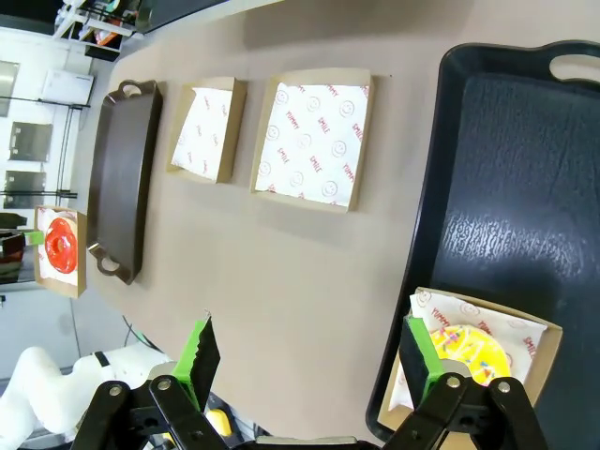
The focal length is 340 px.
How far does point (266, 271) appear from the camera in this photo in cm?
41.7

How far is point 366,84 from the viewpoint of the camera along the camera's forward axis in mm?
324

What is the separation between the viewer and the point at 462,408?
0.271ft

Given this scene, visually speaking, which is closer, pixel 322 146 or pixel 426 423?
pixel 426 423

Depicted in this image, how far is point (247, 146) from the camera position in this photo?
0.43 m

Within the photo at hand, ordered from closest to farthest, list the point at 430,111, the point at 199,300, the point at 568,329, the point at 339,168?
the point at 568,329, the point at 430,111, the point at 339,168, the point at 199,300

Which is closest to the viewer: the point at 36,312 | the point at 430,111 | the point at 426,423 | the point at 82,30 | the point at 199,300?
the point at 426,423

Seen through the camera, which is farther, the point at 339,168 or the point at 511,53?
the point at 339,168

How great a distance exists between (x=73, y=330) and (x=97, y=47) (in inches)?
126.89

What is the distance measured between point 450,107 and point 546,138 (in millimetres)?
91

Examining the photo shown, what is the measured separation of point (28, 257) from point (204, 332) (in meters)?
4.12

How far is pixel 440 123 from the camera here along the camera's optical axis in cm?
26.6

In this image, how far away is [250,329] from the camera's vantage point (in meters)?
0.44

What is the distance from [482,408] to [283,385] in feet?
1.20

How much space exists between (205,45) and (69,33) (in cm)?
301.5

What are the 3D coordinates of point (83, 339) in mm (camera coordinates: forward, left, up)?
(3181, 2460, -1211)

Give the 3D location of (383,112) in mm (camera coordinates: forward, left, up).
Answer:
(322, -84, 121)

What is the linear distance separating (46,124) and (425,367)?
14.051 feet

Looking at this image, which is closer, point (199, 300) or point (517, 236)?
point (517, 236)

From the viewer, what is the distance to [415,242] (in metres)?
0.28

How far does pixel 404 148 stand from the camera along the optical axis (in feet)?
1.02

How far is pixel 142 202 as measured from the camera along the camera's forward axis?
1.885ft

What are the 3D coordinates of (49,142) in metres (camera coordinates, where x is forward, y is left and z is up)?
(3.027, 2.864, 1.036)
